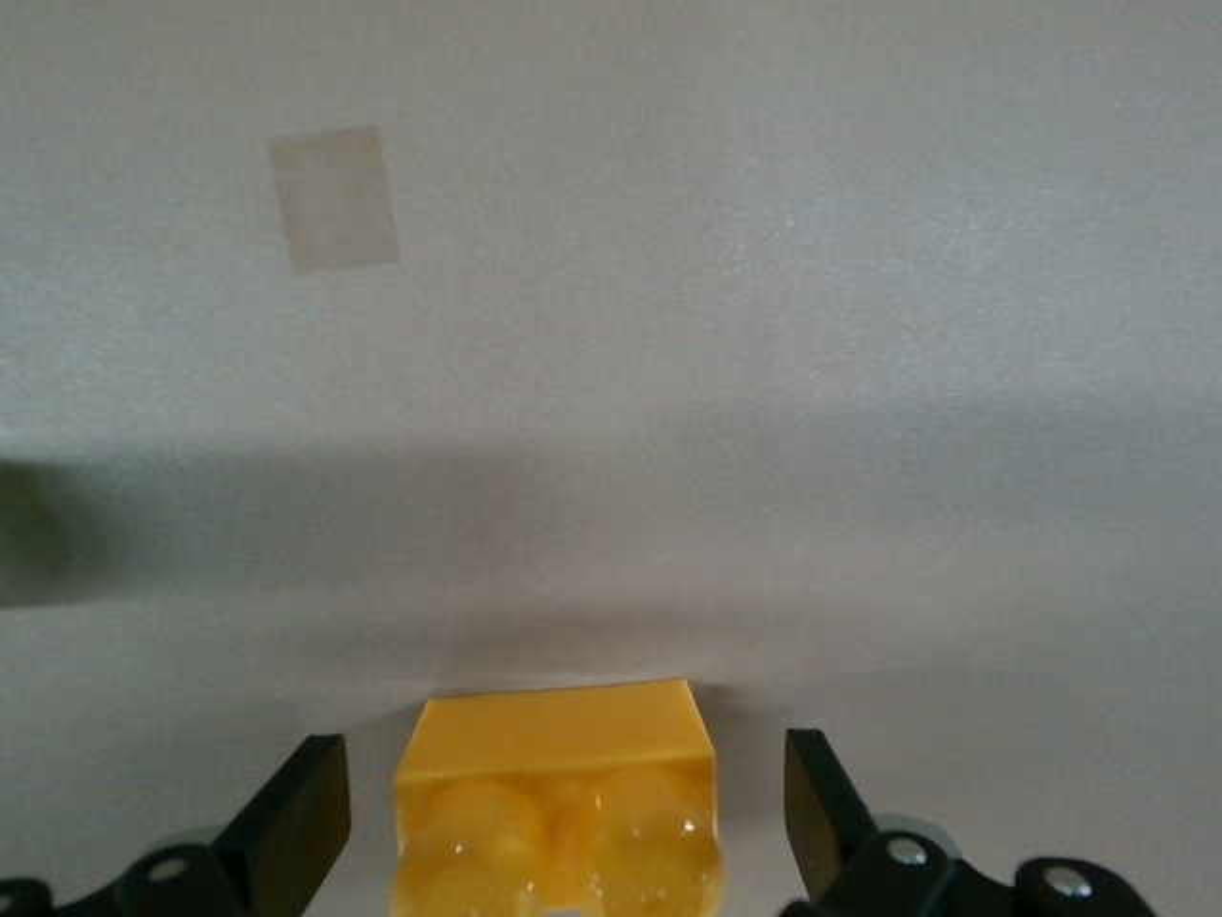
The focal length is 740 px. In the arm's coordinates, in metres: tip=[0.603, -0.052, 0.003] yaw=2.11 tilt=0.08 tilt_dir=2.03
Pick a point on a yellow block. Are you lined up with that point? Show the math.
Yellow block: at (541, 801)
Going straight down, the gripper lands at: (570, 746)
Gap right in the picture ≈ -0.006 m
Gap up in the picture ≈ 0.000 m
Picture right, in the arm's axes = (cos(yaw), sin(yaw)) = (cos(2.11), sin(2.11)) = (-0.513, 0.858)
Picture up, in the arm's axes = (-sin(yaw), cos(yaw)) = (-0.858, -0.513)
Move = gap right · picture right + gap up · picture up = -0.006 · (-0.513, 0.858) + 0.000 · (-0.858, -0.513) = (0.003, -0.005) m
New position = tip + move = (0.603, -0.052) + (0.003, -0.005) = (0.606, -0.057) m
Length of the move = √(0.003² + (-0.005)²) = 0.006 m
Lined up (within 0.02 m)? 0.006 < 0.02, so yes
